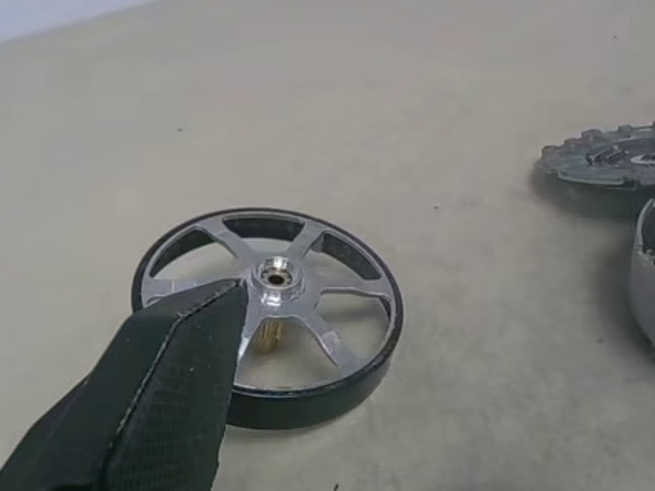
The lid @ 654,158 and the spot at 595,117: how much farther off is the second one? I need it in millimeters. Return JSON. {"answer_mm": 76}
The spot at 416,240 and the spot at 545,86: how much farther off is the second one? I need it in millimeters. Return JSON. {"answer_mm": 111}
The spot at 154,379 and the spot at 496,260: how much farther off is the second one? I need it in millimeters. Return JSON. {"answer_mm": 173}
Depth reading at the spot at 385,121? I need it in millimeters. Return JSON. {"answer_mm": 350}
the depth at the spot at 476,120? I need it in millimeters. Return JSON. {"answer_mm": 341}
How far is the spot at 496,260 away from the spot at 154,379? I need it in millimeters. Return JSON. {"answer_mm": 194}
